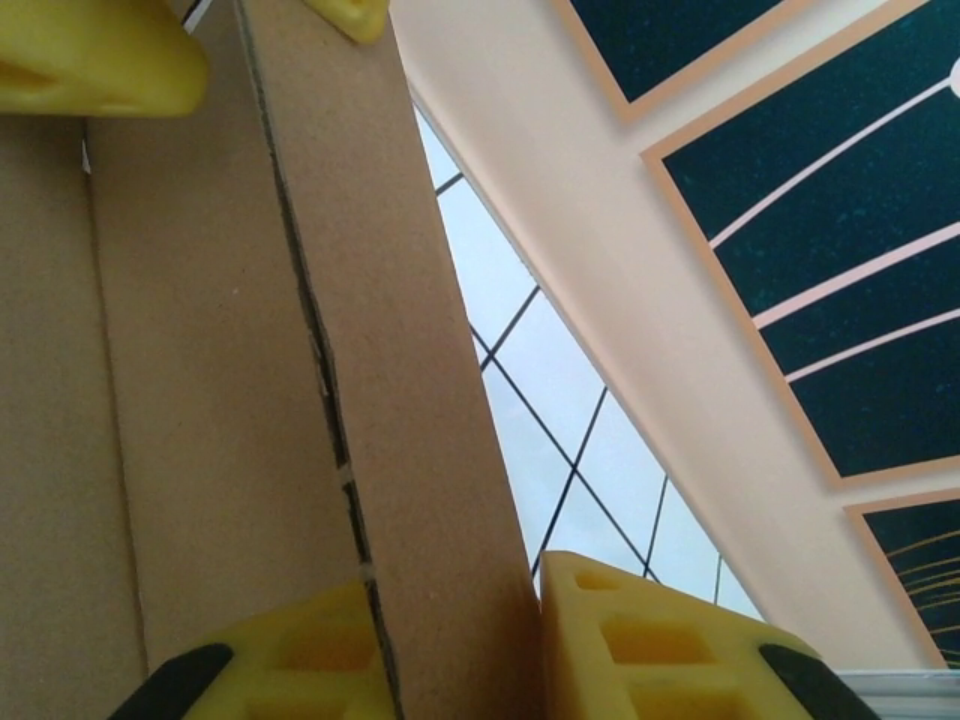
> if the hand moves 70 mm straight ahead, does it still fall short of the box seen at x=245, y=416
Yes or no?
No
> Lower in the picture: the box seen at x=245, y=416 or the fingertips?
The fingertips
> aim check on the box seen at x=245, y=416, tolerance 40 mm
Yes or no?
No
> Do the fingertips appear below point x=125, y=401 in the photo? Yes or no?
Yes
